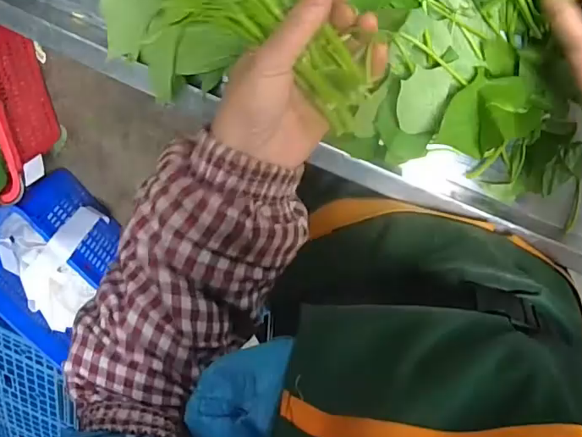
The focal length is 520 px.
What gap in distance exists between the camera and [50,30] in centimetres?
38.7

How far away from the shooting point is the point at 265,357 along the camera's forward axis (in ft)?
0.816

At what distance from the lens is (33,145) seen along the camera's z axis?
1.175m

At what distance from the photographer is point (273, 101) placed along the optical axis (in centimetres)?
28.5

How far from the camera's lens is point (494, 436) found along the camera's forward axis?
0.198 m

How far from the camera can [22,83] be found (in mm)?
1155

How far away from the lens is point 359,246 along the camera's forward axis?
0.396 meters

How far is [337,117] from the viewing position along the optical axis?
0.311 m

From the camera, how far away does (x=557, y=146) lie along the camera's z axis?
1.334ft

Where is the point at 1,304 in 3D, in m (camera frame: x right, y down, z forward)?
(-0.926, 0.300, 1.464)

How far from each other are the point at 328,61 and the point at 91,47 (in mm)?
219

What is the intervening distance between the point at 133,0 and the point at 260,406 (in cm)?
29.4

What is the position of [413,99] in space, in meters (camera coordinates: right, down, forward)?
(0.093, -0.090, 0.383)

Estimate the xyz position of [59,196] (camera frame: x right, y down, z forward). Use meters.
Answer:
(-0.622, -0.039, 1.299)
